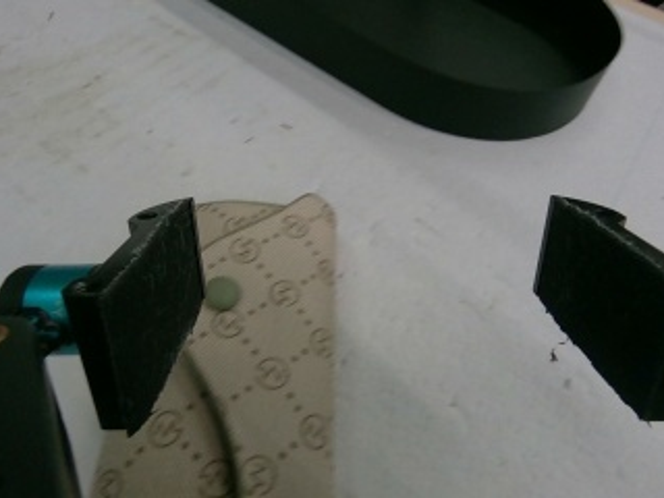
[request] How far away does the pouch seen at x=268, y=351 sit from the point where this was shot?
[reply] about 12 centimetres
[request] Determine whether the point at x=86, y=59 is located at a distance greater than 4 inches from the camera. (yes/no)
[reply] yes
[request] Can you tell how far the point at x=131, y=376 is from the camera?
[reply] about 8 centimetres
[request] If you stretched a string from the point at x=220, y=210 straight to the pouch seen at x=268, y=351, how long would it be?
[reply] about 5 centimetres
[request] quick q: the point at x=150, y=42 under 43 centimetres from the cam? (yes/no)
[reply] yes
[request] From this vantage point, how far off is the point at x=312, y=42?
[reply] about 23 centimetres
